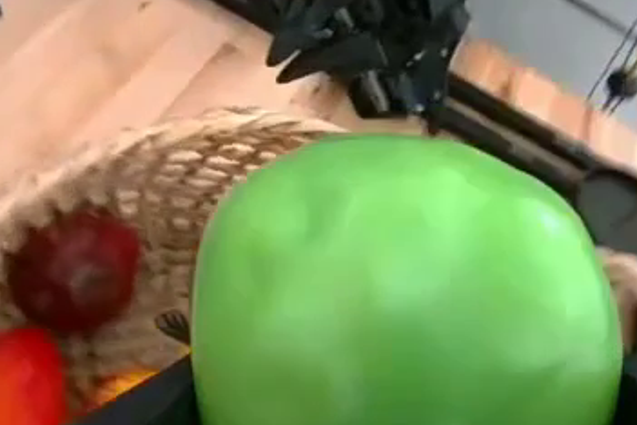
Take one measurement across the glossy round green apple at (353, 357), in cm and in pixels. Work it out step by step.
Real span: about 6.4 cm
Opposite edges: (195, 357), (619, 357)
Span in the image = 619 - 195 = 424 px
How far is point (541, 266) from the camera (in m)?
0.084
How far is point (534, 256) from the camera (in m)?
0.084
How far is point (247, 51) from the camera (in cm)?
62.8
